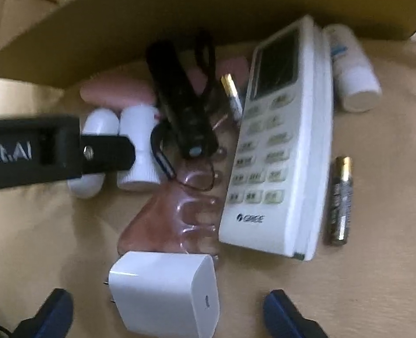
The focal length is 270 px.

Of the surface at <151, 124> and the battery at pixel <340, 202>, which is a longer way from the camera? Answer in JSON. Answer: {"estimate": "surface at <151, 124>"}
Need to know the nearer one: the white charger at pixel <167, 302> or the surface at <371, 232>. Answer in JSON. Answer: {"estimate": "white charger at pixel <167, 302>"}
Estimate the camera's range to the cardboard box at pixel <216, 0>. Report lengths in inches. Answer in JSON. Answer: {"estimate_in": 4.5}
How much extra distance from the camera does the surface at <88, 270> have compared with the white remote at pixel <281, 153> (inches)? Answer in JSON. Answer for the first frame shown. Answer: {"estimate_in": 1.8}
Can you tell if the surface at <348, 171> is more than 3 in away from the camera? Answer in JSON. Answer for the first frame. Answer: {"estimate": true}
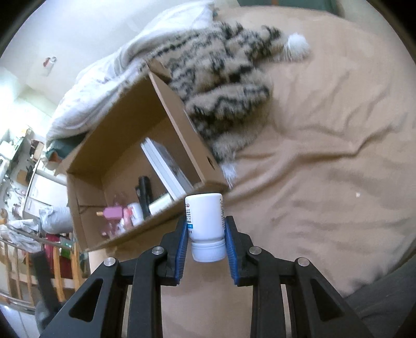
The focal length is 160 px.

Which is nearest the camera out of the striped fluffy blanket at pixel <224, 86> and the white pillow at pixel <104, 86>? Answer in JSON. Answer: {"estimate": "striped fluffy blanket"}
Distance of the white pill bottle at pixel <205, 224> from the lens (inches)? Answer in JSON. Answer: {"estimate_in": 3.9}
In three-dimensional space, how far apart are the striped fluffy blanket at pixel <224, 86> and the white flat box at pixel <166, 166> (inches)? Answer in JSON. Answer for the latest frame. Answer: {"estimate_in": 6.0}
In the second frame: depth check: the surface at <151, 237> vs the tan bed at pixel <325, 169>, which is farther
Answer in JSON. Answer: {"estimate": "surface at <151, 237>"}
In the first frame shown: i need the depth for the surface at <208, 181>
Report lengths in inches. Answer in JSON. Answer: {"estimate_in": 6.0}
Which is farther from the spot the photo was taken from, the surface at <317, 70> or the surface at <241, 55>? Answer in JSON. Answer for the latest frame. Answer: {"estimate": "surface at <241, 55>"}
